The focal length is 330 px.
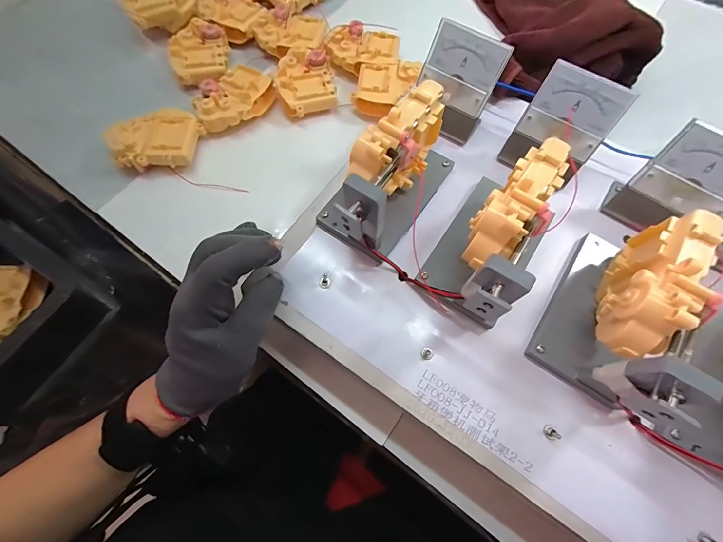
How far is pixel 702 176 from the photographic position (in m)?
0.24

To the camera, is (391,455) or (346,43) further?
(346,43)

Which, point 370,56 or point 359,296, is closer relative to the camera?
point 359,296

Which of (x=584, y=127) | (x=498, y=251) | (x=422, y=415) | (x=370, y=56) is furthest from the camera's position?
(x=370, y=56)

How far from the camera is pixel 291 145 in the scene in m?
0.42

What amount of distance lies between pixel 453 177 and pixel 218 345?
0.24m

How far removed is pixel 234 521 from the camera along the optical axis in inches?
15.11

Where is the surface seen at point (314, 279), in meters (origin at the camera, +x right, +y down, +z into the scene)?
(-0.038, 0.007, 0.265)

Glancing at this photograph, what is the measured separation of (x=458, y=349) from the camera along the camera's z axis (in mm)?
247

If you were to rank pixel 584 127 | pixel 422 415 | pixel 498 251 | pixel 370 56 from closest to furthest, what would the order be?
pixel 498 251
pixel 422 415
pixel 584 127
pixel 370 56

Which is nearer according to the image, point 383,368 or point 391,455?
point 383,368

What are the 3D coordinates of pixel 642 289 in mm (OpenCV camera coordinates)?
(164, 11, 190)

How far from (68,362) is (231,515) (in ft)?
0.83

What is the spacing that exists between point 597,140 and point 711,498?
26.0 cm

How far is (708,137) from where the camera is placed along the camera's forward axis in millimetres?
230

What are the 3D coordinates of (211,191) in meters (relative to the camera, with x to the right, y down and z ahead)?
(-0.200, -0.106, 0.434)

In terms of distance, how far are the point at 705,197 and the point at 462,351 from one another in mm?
214

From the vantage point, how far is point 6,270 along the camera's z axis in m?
0.37

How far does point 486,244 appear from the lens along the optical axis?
20.9cm

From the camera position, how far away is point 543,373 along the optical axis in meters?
0.24

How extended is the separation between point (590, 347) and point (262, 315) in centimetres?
23.8

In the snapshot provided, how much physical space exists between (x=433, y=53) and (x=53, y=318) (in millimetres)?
413

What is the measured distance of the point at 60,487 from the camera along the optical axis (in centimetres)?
23.4
